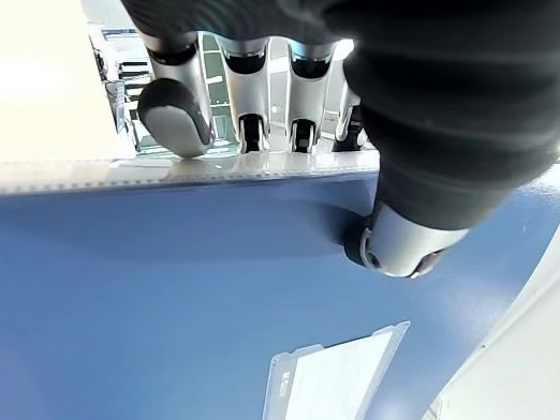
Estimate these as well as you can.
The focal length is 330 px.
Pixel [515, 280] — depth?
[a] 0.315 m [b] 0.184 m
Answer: b
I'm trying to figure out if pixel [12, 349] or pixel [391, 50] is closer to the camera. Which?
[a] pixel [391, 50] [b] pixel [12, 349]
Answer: a
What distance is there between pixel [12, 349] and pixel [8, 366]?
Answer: 0.008 m
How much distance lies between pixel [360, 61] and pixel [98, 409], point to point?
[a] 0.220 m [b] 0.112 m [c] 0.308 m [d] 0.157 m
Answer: d
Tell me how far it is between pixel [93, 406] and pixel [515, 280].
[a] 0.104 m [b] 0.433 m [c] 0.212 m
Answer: c
